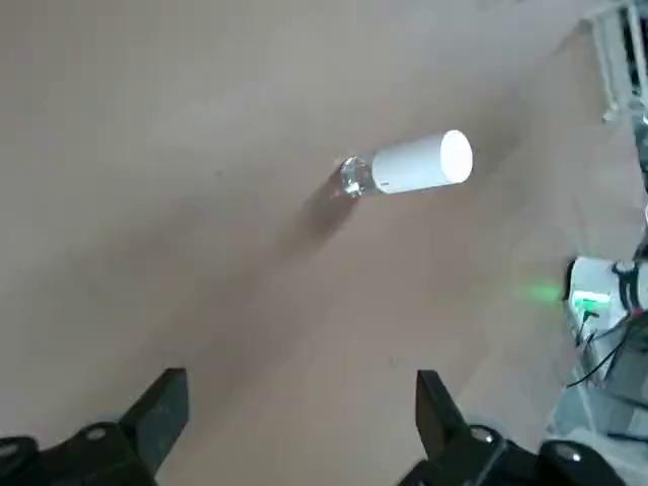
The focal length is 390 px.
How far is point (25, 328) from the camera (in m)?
0.352
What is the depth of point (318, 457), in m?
0.538
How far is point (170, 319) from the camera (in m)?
0.428
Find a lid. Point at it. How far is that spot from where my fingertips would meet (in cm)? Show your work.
Where the fingertips would meet: at (305, 376), depth: about 15.6 cm
Lid: at (458, 157), depth: about 44.2 cm
Ahead = object depth - fingertip depth = 44.2 - 15.6 = 28.6 cm
Right of the fingertips: about 15.8 cm
Down from the fingertips: about -15.4 cm
Distance = sqrt(ahead^2 + right^2 + down^2) = sqrt(28.6^2 + 15.8^2 + (-15.4)^2) = 36.1 cm
